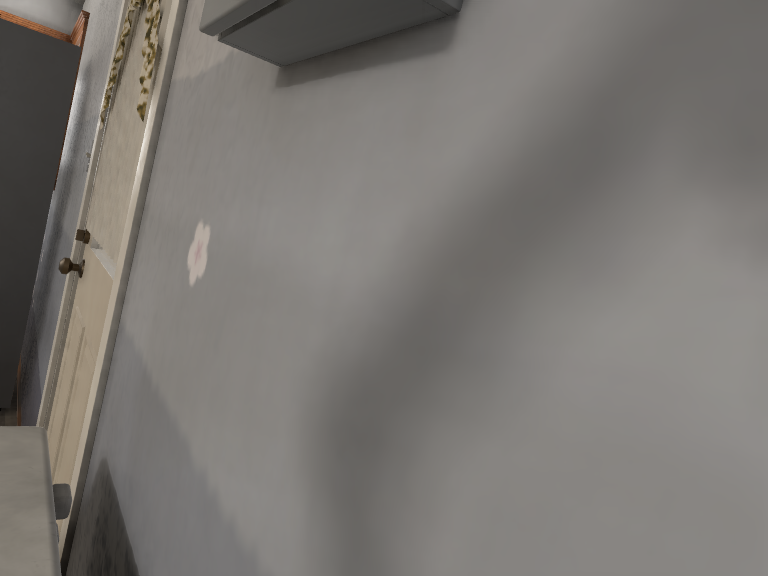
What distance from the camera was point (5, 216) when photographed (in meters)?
2.583

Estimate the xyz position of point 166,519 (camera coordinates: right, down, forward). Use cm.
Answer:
(-26.5, 28.2, 67.3)

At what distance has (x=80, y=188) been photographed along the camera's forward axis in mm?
2124

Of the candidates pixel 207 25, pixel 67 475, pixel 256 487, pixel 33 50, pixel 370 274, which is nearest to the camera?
pixel 370 274

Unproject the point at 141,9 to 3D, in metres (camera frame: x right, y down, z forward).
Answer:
(-0.675, -0.775, 1.538)

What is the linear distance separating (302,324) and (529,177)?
0.245m

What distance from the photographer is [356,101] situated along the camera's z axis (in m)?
0.448

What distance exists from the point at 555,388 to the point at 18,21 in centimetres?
476.3

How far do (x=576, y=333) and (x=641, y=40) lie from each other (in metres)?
0.133

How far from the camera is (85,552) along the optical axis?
102.2 centimetres

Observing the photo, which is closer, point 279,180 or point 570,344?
point 570,344

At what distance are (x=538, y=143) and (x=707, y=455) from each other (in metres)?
0.164

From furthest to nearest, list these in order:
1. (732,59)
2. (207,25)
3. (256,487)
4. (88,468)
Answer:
(88,468) > (207,25) > (256,487) > (732,59)

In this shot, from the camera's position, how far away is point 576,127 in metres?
0.266

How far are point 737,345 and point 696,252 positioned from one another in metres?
0.038

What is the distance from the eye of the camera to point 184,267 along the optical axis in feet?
2.562

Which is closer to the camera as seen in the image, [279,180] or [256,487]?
[256,487]

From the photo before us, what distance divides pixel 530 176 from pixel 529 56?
69mm

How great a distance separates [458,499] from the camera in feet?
0.953

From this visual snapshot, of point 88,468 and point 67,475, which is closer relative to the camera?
point 88,468

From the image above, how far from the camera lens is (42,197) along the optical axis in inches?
104.20

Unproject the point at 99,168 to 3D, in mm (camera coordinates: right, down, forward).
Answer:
(-892, -375, 1733)

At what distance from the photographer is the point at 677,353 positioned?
21.1 centimetres
